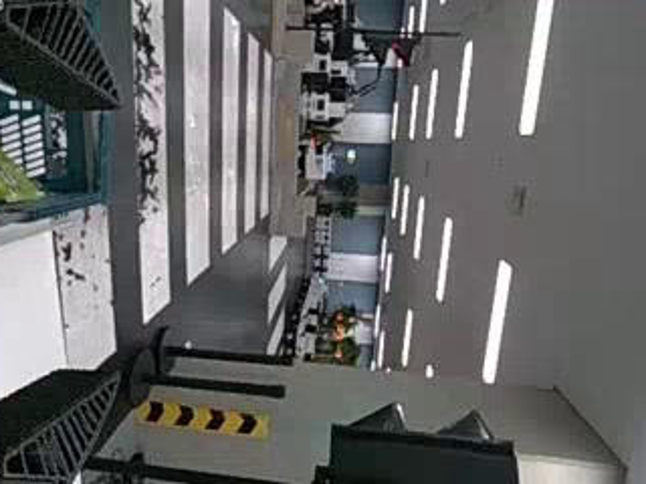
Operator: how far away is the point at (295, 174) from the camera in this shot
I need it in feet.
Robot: 23.8 feet
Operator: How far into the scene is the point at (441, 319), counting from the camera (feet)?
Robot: 21.2 feet
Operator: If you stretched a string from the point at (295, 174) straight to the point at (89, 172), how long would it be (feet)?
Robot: 22.6 feet
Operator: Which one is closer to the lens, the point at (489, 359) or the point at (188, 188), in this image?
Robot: The point at (188, 188)
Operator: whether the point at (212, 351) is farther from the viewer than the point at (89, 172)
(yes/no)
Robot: Yes
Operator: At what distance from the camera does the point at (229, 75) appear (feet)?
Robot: 13.1 feet
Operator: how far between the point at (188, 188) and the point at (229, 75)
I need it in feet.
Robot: 4.6 feet
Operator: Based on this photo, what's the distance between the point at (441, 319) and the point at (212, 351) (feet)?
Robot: 14.3 feet
